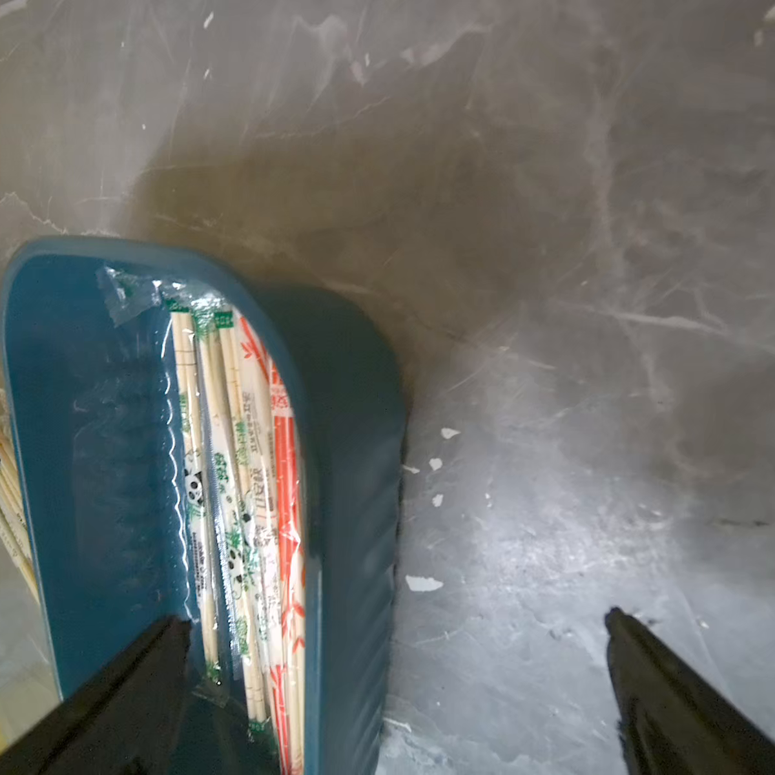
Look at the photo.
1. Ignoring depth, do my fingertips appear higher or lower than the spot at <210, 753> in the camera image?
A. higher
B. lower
A
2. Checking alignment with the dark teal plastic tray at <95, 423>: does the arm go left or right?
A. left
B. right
A
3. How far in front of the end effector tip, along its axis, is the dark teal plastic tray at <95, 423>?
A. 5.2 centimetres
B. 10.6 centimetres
B
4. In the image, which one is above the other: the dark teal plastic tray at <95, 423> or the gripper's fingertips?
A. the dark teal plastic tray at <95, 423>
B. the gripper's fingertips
A
